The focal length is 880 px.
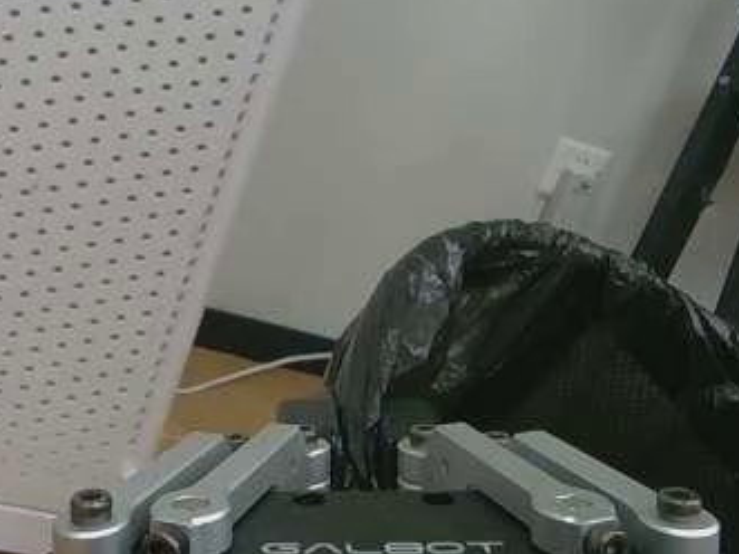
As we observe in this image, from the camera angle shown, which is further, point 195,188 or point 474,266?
point 195,188

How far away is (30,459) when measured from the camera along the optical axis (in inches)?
25.21

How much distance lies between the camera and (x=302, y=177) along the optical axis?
1.141 meters

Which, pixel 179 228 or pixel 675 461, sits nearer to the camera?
pixel 675 461

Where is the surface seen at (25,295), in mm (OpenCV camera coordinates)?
(-234, 13, 587)

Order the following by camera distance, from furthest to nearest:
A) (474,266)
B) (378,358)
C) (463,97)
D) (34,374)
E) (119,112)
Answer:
(463,97)
(34,374)
(119,112)
(474,266)
(378,358)

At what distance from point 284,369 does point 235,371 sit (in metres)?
0.086

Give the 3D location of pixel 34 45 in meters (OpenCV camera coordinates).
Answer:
(-0.207, -0.142, 0.522)

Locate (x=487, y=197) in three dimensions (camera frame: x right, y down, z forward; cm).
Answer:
(15.9, -10.9, 120.9)

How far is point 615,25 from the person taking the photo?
114.7 centimetres

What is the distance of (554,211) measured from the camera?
1211 millimetres

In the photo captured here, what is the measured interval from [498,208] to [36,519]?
0.747 metres

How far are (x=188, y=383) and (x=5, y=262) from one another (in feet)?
1.818

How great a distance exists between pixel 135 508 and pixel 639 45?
3.715 ft

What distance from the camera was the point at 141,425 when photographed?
25.77 inches

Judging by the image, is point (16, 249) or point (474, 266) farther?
point (16, 249)

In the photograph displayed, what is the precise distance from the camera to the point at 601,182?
1.236m

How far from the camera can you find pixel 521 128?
1178 mm

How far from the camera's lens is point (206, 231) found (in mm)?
603

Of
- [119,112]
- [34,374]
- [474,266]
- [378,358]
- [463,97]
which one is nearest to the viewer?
[378,358]

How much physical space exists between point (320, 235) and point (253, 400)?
0.234 m

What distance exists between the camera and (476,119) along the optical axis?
1160 mm

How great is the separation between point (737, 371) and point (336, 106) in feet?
2.817
